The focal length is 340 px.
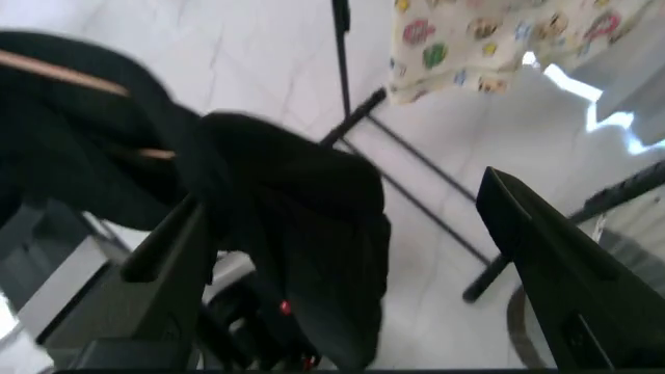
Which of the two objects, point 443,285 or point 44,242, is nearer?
point 44,242

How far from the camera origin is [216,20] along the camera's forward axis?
5.245ft

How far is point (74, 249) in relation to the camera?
47.5 cm

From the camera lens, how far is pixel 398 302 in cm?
106.7

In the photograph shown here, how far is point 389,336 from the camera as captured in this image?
1030 millimetres

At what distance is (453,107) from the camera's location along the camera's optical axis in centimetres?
129.0

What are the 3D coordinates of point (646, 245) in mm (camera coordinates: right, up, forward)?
(713, -135, 736)

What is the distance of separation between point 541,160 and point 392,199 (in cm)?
54.8

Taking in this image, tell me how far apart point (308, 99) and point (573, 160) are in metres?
1.004

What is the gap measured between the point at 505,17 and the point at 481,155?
0.775m

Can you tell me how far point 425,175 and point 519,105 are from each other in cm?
45.8

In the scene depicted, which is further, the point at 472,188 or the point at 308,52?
the point at 308,52

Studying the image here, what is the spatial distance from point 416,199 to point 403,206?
1.92 inches

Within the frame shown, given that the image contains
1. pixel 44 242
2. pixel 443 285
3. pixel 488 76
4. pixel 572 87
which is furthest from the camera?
pixel 572 87

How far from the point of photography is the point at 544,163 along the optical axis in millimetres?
1168

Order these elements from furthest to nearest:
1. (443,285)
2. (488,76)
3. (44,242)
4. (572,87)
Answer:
(572,87)
(443,285)
(488,76)
(44,242)

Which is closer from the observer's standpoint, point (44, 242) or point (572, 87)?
point (44, 242)

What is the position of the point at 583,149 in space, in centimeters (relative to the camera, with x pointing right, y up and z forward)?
(90.2, 12.9, 116.7)

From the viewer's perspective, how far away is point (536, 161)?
3.854ft

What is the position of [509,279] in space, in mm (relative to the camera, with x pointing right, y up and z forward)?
(571, -296, 1045)

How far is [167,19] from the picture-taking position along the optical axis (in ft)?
5.394

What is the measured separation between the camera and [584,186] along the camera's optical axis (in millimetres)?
1123

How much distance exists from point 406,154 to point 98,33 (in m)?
1.641
